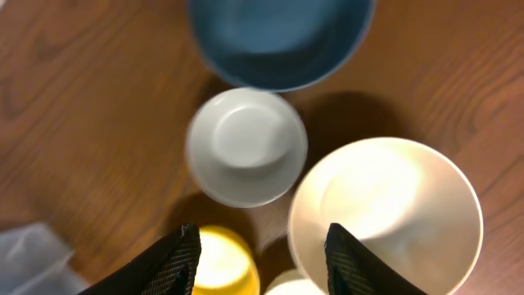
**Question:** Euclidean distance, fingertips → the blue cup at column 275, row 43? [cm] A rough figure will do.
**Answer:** 25 centimeters

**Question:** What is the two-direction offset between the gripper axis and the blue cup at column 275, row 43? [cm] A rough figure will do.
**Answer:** right: 2 centimeters, up: 5 centimeters

